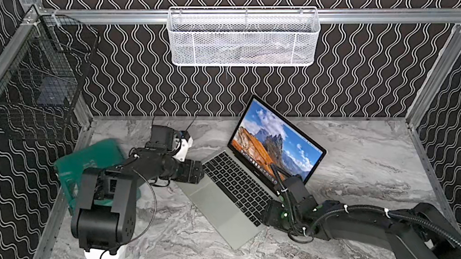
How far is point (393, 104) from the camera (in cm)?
122.6
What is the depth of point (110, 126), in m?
1.21
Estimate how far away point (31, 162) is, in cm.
94.8
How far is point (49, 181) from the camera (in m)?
1.04
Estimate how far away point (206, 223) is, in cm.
97.7
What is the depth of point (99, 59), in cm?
108.4
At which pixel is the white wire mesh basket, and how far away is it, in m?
(209, 36), 1.040 m
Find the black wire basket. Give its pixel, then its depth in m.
(44, 79), 1.004 m
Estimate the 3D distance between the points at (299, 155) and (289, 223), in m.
0.23
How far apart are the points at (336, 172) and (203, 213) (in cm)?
43.9
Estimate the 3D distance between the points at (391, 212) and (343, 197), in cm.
48.7
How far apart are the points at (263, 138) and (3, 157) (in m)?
0.68
